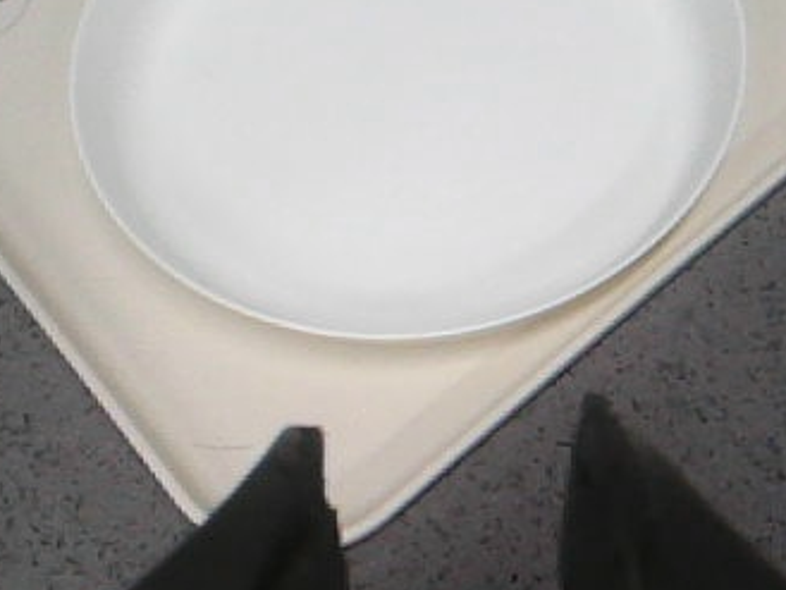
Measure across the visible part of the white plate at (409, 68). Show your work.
Real size ≈ 18.2 cm
Edges: (72, 72), (741, 72)
Apparent size = 741 - 72 = 669 px
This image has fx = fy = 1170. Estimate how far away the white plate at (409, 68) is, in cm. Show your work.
Distance = focal length × real size / apparent size = 1170 × 18.2 / 669 = 31.8 cm
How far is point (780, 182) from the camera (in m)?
0.315
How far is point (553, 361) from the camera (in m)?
0.287
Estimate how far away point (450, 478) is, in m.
0.279
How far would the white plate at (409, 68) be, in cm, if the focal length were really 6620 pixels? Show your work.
Distance = focal length × real size / apparent size = 6620 × 18.2 / 669 = 180.1 cm
